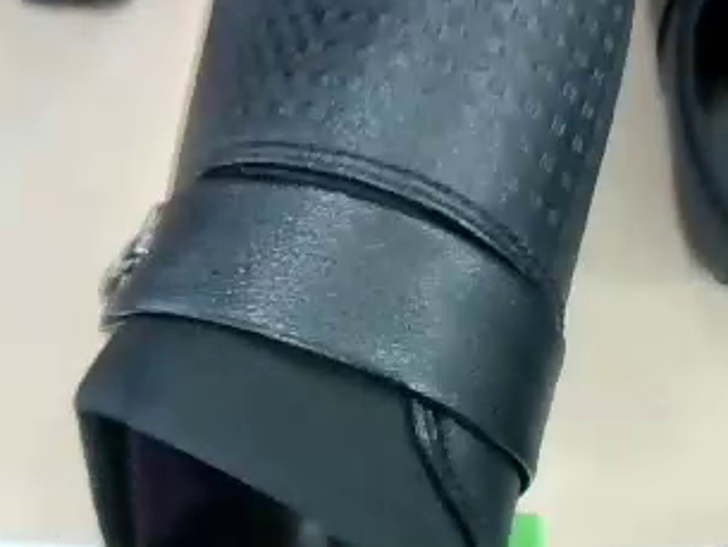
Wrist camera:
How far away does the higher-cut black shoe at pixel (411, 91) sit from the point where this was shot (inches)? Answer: About 4.3 inches.
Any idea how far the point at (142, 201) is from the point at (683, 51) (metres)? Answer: About 0.282 metres.
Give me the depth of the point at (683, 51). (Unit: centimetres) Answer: About 29.3 centimetres.
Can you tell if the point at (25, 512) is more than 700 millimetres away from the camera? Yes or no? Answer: No.
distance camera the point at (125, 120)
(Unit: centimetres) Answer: About 44.6 centimetres.
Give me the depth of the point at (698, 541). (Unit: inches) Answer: About 15.6 inches.
